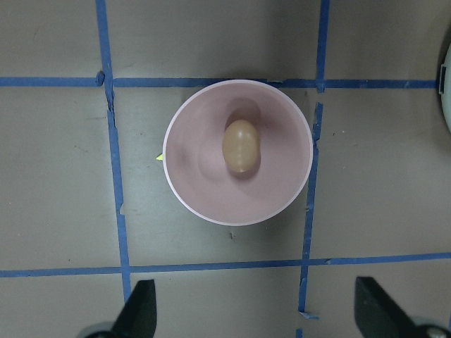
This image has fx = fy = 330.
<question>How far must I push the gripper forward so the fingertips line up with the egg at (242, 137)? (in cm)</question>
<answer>20.1 centimeters in the pointing direction.</answer>
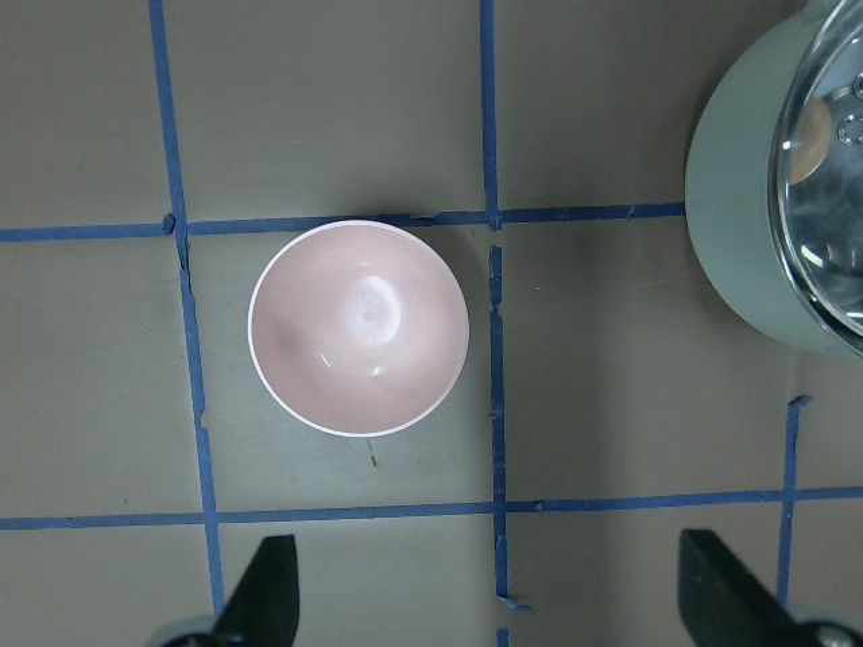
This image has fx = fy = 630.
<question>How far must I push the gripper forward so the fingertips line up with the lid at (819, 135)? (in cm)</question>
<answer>26.6 centimeters in the pointing direction.</answer>
